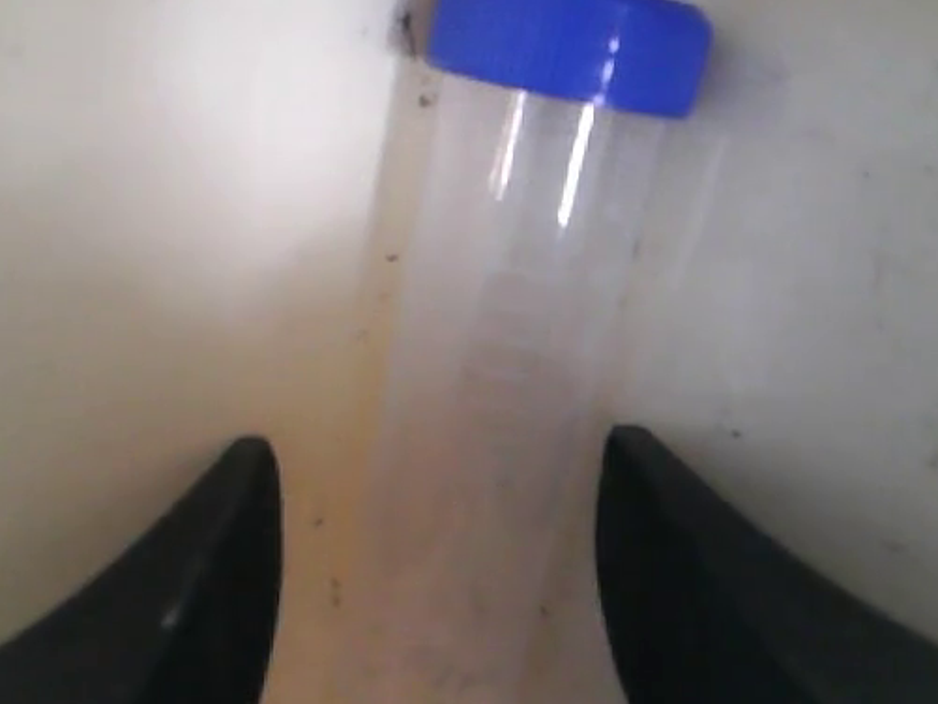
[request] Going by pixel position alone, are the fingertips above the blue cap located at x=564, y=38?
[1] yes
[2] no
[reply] [2] no
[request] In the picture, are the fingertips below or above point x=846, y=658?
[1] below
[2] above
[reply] [2] above
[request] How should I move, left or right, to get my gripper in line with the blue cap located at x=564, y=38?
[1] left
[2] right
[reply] [2] right
